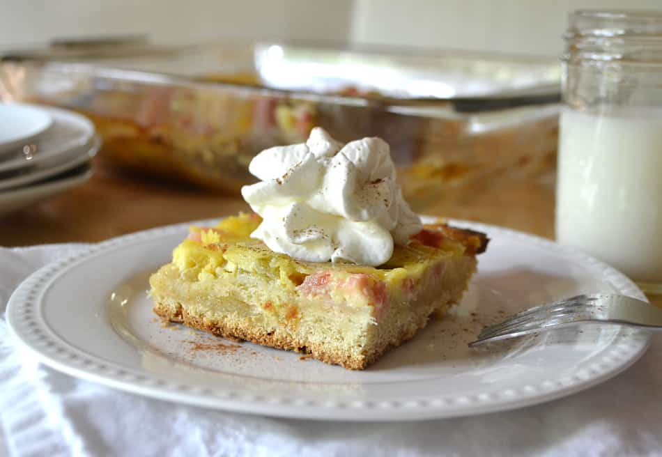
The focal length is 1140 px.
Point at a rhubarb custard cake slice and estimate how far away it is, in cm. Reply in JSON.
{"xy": [320, 259], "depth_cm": 37.1}
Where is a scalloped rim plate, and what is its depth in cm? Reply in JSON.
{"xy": [295, 386], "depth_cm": 33.0}
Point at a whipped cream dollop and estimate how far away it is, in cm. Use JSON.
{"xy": [330, 201], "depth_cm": 37.1}
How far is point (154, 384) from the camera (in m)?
0.31
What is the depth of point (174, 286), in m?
0.38
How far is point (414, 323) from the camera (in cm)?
38.0
